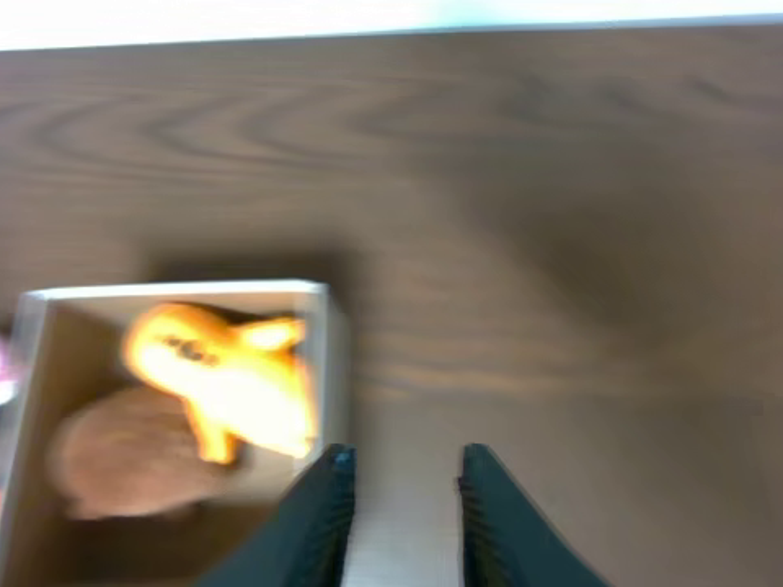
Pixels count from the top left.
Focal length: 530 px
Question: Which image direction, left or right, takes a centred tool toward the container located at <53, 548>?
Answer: left

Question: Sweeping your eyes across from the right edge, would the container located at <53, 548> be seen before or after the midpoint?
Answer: after

